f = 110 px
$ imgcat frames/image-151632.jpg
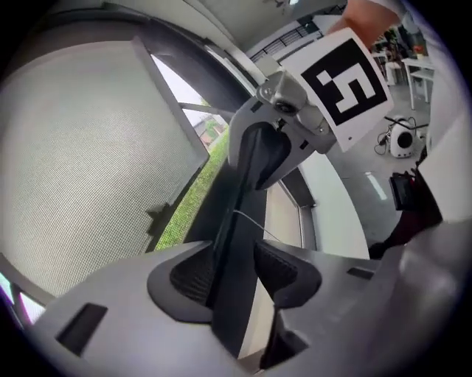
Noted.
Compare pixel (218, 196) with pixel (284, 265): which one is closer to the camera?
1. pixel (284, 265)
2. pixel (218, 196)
1
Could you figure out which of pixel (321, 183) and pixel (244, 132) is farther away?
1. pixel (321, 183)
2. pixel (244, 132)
1
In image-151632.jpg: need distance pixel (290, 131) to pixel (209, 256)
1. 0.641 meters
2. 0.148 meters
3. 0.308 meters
2
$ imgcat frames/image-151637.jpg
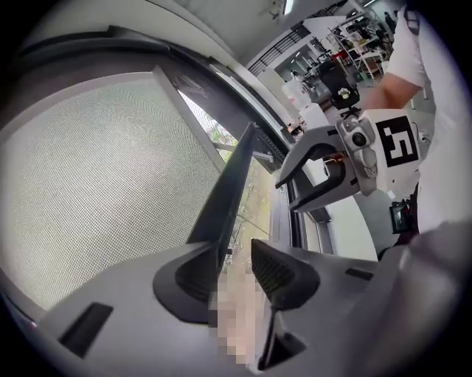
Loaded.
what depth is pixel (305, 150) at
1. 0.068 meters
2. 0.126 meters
2
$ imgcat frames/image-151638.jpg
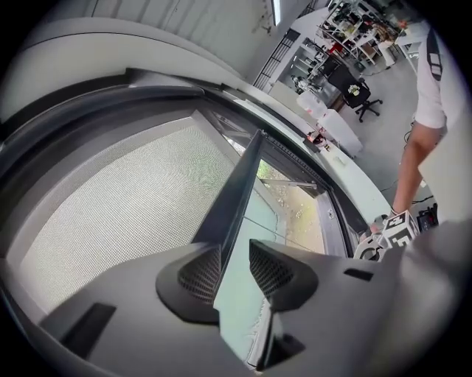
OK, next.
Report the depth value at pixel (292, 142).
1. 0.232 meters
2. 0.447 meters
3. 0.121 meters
2
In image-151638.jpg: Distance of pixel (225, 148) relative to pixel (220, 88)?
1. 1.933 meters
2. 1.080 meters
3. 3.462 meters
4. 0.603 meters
1
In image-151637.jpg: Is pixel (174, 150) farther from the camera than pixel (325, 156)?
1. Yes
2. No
1
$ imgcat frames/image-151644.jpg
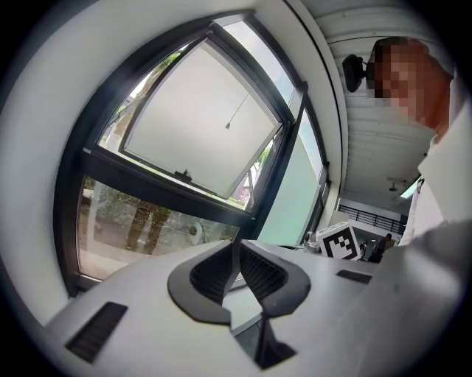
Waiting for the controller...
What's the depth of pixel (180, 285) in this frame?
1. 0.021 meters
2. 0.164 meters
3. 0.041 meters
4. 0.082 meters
3
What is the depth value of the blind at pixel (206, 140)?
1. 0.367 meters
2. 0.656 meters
2
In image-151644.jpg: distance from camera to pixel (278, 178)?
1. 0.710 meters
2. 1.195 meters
1
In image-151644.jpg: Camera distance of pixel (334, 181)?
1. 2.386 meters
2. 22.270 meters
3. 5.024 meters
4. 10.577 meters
1
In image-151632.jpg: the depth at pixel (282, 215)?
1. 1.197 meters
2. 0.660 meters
2
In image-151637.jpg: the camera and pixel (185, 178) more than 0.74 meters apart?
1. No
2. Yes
1
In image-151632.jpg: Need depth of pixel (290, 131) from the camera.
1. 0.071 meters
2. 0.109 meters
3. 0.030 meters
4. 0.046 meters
2
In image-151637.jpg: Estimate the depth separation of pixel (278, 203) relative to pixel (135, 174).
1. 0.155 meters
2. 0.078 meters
1
